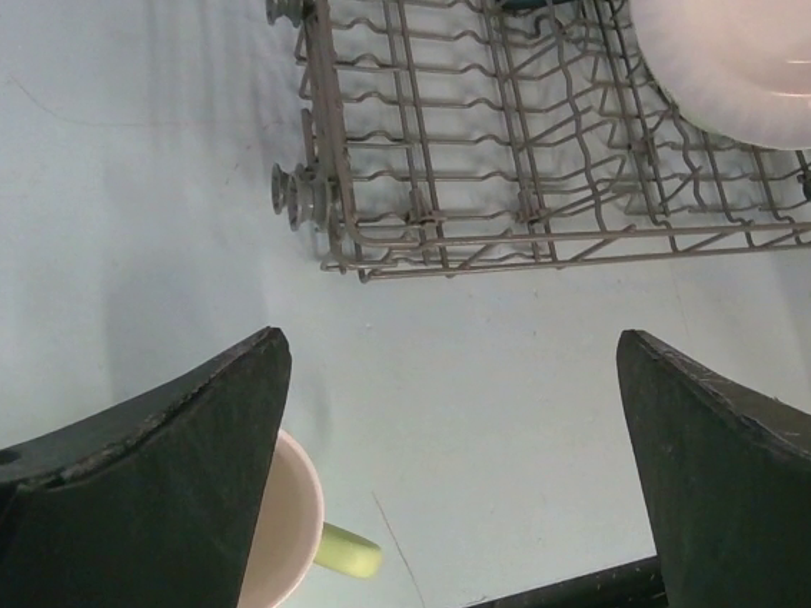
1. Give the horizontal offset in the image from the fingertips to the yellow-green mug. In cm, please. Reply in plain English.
That's 6.5 cm left.
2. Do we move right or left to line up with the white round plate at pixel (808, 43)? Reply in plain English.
Pretty sure it's right.
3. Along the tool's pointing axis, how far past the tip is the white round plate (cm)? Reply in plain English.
Around 21.9 cm forward.
